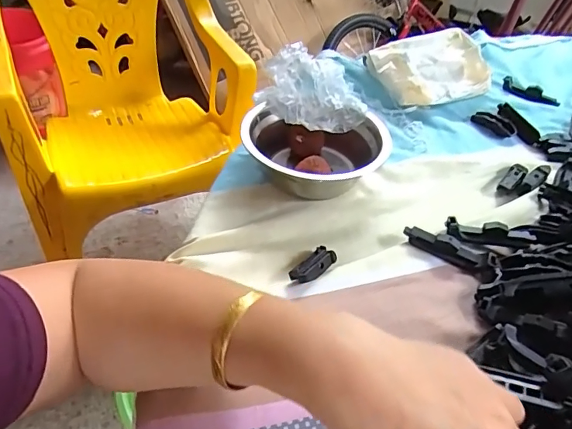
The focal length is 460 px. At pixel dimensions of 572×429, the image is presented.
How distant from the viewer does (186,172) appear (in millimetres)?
1079

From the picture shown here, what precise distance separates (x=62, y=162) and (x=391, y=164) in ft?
3.29

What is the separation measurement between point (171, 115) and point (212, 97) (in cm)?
13.1

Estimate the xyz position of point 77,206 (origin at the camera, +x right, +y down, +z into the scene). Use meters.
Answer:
(-0.490, -0.019, 1.073)

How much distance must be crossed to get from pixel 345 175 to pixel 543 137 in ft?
0.95

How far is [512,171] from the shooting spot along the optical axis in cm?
47.0

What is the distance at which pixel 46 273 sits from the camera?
291 millimetres

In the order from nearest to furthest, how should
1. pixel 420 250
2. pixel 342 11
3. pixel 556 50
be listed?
pixel 420 250
pixel 556 50
pixel 342 11

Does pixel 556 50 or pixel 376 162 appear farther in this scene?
pixel 556 50

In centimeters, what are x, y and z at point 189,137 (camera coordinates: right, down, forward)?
(-26.4, -21.1, 124.5)

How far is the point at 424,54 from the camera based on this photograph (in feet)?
1.90

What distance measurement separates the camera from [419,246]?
384 millimetres

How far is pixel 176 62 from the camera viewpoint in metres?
2.19

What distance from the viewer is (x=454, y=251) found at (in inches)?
14.81

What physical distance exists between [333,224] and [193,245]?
0.12 metres

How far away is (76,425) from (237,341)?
1002 millimetres

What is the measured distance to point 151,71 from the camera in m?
1.35

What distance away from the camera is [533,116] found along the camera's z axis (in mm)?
573

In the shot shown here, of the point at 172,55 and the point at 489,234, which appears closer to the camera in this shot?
the point at 489,234

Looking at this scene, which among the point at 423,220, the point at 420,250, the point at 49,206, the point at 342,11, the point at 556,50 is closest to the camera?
the point at 420,250

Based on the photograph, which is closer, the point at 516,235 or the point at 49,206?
the point at 516,235

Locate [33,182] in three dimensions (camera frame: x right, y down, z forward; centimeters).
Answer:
(-56.0, -7.2, 101.4)

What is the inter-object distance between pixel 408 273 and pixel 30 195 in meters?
0.96
